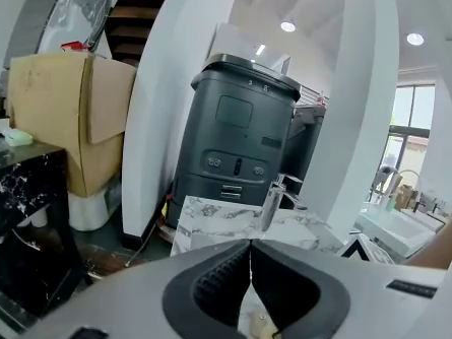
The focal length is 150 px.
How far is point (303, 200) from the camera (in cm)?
74.8
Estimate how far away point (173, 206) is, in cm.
74.2
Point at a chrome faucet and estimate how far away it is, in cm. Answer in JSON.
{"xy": [276, 192], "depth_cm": 38.4}
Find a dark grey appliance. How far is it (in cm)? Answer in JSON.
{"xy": [241, 114], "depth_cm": 68.1}
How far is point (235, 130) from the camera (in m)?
0.692
